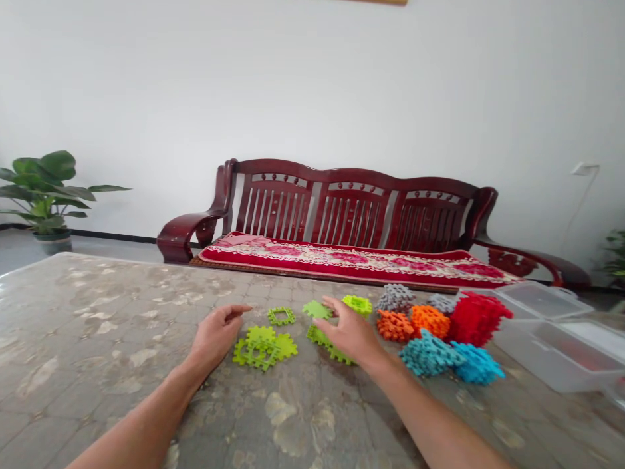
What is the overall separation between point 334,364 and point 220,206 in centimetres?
119.6

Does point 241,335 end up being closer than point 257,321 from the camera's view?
Yes

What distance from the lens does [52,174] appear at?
1124mm

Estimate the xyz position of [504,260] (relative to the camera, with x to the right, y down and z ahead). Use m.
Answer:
(1.064, 0.186, 1.295)

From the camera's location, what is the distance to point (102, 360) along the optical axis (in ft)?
0.967

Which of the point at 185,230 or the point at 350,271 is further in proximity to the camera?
the point at 350,271

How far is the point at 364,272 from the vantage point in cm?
97.6

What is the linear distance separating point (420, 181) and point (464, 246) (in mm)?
634

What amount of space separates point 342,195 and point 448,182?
691 millimetres

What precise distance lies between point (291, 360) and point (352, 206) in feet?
3.912

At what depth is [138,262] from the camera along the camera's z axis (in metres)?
0.577

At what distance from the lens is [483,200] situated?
1407mm

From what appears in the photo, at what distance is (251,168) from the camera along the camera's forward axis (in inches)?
49.23

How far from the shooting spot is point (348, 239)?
1.433 metres

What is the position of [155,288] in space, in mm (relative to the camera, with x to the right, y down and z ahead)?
(-380, 175, 473)

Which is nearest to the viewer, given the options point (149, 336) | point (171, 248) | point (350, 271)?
point (149, 336)

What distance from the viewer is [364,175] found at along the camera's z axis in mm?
1360

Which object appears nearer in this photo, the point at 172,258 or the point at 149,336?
the point at 149,336

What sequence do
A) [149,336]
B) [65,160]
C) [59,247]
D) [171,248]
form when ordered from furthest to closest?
[59,247]
[65,160]
[171,248]
[149,336]

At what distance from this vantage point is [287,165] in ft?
4.091

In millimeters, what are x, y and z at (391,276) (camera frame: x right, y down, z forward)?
(347, 250, 987)

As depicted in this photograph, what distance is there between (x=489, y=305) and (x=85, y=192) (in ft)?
5.984

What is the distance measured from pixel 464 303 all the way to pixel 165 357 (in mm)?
546
